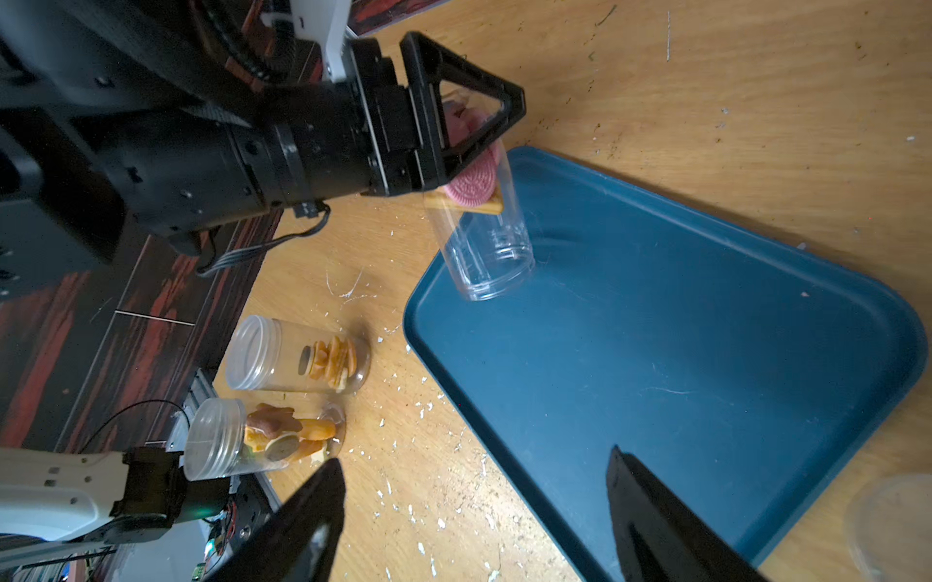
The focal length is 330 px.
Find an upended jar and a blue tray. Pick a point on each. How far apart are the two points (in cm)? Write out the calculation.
Upended jar: at (286, 356), depth ~ 30.7 cm
Blue tray: at (684, 342), depth ~ 21.0 cm
Gap across the image ~ 31.3 cm
Depth gap = 30.7 - 21.0 = 9.7 cm
Total distance = sqrt(gap across the image**2 + depth gap**2) = sqrt(31.3**2 + 9.7**2) = 32.8 cm
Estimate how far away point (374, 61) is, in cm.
16.0
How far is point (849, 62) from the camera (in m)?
0.20
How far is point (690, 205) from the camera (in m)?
0.23
